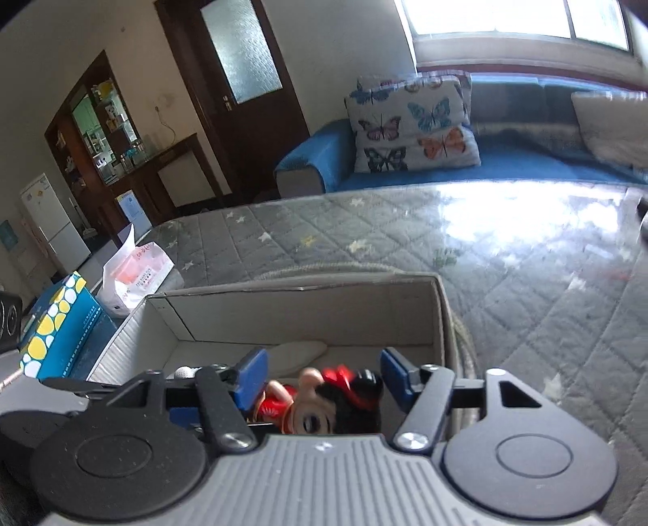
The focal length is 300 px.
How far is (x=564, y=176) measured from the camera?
2.976 feet

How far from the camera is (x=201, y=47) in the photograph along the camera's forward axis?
5.726 feet

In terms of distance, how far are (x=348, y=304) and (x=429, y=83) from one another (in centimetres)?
141.8

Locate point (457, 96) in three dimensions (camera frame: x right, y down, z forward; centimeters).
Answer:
(63.1, -86.9, 112.7)

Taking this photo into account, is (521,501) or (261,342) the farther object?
(261,342)

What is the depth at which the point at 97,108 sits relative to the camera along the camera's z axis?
7.191 feet

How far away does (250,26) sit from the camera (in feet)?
5.360

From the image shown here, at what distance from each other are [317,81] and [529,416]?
200.0 cm

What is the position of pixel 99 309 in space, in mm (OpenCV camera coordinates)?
(-412, 53, 440)

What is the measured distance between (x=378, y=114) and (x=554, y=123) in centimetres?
100.6

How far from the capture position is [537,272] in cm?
23.9

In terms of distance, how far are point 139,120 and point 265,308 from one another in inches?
114.91

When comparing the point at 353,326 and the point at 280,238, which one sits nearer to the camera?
the point at 353,326

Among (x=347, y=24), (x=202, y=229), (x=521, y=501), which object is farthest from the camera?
(x=347, y=24)

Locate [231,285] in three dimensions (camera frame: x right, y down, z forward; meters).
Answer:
(-0.077, 0.004, 0.242)

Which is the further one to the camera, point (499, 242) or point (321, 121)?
point (321, 121)

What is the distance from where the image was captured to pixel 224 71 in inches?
75.88

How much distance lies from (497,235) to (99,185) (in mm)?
4688

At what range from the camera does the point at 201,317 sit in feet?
0.887

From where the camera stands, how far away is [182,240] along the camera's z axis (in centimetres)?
55.4

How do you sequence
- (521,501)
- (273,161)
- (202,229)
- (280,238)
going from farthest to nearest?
(273,161)
(202,229)
(280,238)
(521,501)

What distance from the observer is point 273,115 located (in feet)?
6.573

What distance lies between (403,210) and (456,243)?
0.106 metres
